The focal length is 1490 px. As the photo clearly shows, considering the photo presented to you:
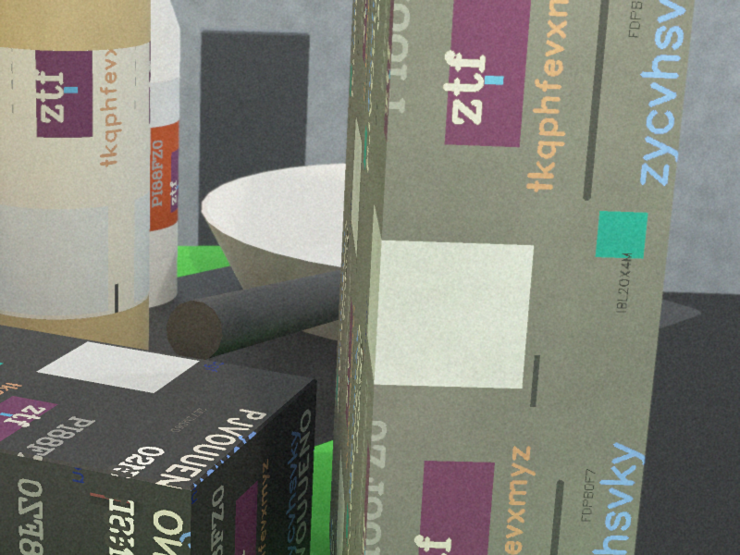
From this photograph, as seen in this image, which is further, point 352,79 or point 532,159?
point 352,79

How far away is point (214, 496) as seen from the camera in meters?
0.421

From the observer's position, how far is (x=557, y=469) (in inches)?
12.37

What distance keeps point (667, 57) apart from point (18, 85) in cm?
35.5

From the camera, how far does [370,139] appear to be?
349 mm

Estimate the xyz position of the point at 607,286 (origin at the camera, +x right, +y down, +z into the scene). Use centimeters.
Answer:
(4.8, 0.2, 30.3)

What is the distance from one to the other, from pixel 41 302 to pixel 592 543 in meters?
0.345

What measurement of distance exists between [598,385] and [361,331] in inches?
2.87

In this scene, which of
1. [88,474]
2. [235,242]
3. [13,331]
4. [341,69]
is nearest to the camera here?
[88,474]

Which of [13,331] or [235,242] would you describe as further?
[235,242]

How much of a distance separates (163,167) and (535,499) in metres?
0.462

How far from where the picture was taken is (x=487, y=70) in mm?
289

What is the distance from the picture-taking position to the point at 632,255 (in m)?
0.301

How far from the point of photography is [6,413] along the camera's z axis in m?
0.449

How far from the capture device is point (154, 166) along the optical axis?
740 millimetres

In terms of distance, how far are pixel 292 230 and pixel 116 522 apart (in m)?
0.459

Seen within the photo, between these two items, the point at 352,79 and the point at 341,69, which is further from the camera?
the point at 341,69

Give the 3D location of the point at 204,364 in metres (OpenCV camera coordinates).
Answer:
(-0.055, 0.029, 0.497)

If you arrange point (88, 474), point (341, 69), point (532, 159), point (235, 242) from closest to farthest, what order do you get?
point (532, 159)
point (88, 474)
point (235, 242)
point (341, 69)

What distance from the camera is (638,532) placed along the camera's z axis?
8.714 feet

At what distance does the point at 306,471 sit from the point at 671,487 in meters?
2.450

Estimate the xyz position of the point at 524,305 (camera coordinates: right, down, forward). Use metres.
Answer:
(0.031, 0.006, 0.303)

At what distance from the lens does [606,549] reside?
0.320m
